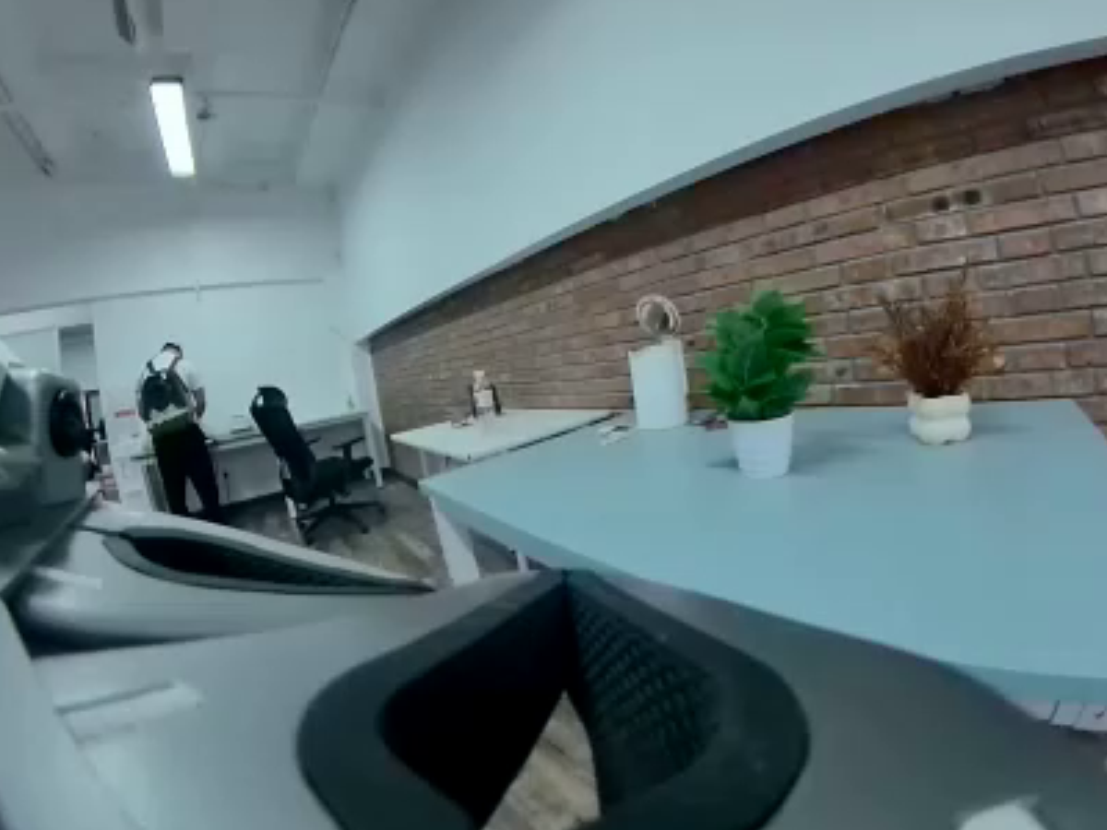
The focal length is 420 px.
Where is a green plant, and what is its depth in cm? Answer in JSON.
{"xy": [762, 347], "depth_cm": 55.2}
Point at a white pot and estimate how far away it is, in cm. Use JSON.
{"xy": [762, 446], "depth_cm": 57.5}
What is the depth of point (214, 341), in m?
2.951
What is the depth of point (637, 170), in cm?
108.8
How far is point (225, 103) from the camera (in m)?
2.063
